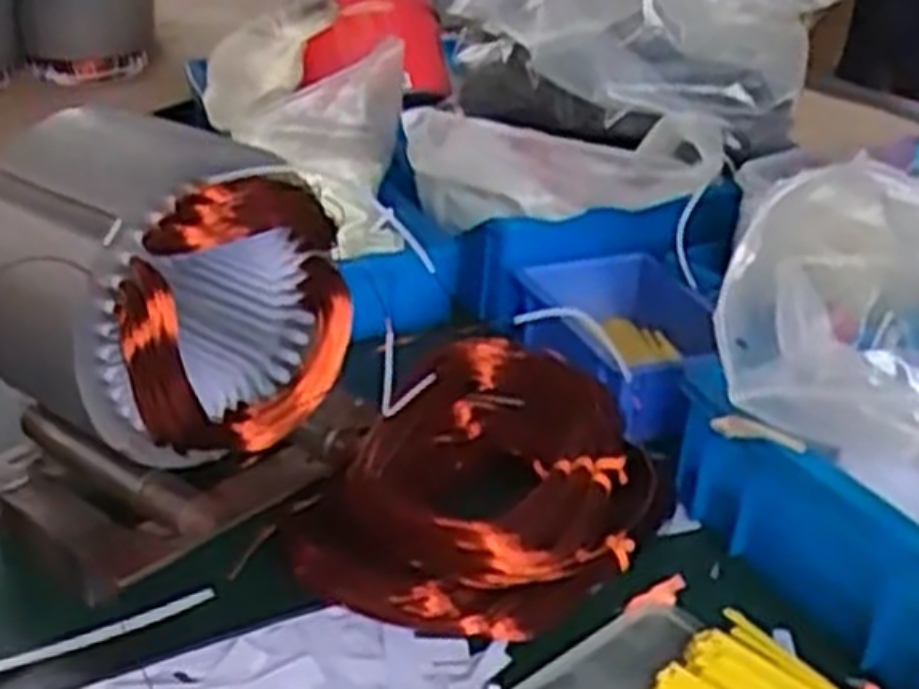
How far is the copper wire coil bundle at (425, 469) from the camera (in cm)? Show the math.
Opposite edges: (592, 375), (375, 619)
True size ≈ 16.4 cm
Size in pixels = sqrt((592 - 375)^2 + (619 - 375)^2) = 327 px
Focal length ≈ 1190 px
Distance from the camera = focal length * true size / size in pixels = 1190 * 16.4 / 327 = 59.7 cm
